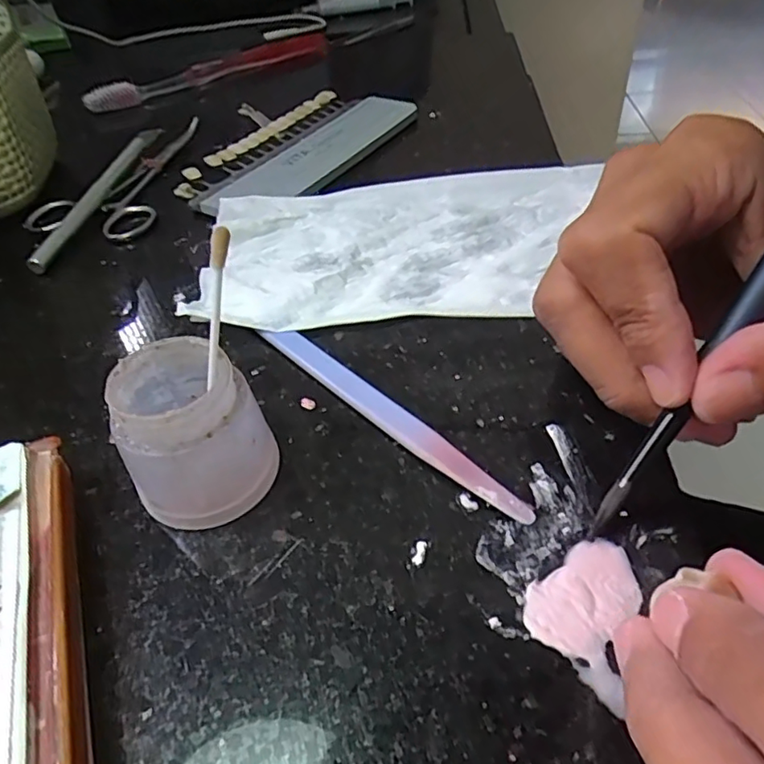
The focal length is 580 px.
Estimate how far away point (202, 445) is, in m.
0.140
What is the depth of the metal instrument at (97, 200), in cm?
29.9
